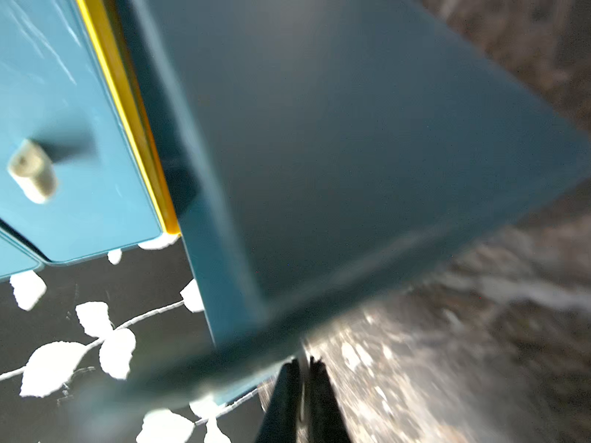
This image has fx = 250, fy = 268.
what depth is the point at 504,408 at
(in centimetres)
6.3 cm.

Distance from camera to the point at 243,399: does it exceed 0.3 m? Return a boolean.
True

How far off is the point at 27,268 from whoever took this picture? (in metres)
0.171 m.

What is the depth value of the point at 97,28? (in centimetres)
9.2 cm.

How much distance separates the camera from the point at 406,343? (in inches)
3.6 in.

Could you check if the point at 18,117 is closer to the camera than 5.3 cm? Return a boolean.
False

